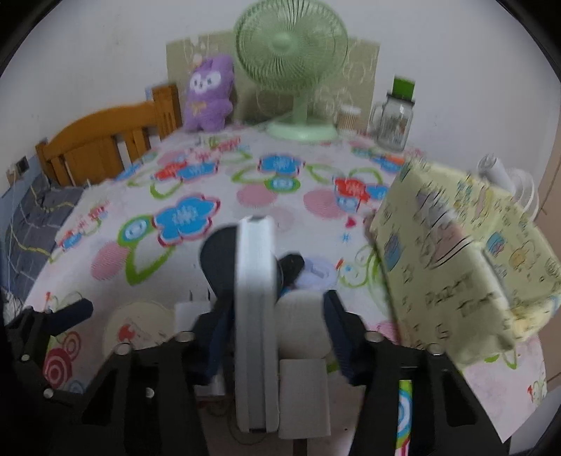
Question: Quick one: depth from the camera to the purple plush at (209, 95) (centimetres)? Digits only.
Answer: 41

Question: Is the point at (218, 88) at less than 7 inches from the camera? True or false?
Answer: false

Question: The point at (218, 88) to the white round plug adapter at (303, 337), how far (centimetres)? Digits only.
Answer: 54

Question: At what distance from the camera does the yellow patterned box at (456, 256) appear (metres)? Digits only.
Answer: 0.09

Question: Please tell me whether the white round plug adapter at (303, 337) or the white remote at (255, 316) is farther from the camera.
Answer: white round plug adapter

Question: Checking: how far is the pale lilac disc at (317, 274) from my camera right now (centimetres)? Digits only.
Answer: 17

